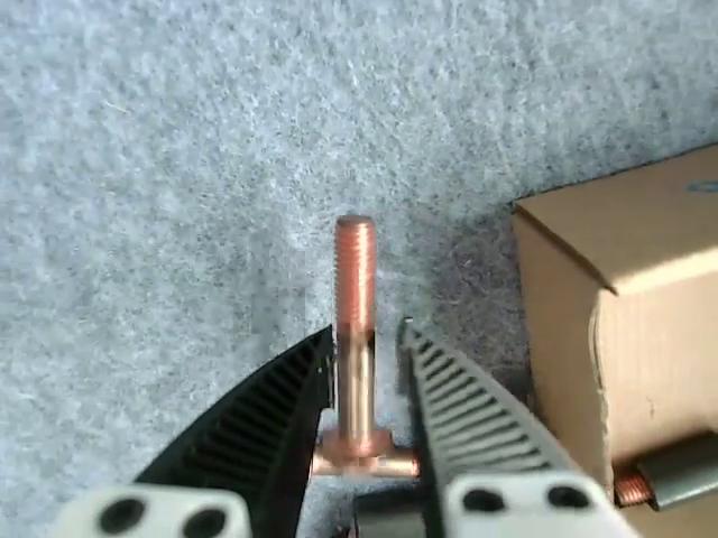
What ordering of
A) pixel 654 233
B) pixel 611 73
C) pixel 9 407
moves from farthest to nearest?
pixel 9 407, pixel 611 73, pixel 654 233

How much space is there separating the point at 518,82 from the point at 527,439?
0.291ft

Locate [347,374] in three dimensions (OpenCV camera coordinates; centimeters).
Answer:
(-0.3, 2.5, 11.9)

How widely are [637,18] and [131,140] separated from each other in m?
0.130

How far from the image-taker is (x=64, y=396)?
0.515 feet

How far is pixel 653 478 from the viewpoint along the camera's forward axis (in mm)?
177

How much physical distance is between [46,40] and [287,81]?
0.056 meters

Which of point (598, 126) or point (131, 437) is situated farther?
point (131, 437)

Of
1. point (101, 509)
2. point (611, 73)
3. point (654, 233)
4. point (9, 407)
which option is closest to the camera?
point (101, 509)

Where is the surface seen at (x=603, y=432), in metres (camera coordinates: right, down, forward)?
(0.055, 0.037, 0.115)

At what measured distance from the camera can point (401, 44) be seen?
0.124 metres

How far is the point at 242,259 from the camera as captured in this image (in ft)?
0.469

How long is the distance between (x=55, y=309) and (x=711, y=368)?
0.210 m

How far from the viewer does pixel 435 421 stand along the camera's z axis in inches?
3.46

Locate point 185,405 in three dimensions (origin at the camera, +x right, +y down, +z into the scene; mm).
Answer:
(-55, 43, 162)

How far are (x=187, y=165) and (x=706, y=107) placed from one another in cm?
14.0

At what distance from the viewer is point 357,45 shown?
0.403 feet

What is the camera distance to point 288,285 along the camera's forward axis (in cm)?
14.8

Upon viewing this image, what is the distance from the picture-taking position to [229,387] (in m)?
0.161

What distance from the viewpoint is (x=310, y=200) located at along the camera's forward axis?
0.138m

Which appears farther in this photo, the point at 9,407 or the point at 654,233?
the point at 9,407

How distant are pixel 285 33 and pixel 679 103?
0.105 meters

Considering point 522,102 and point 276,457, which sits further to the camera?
point 522,102
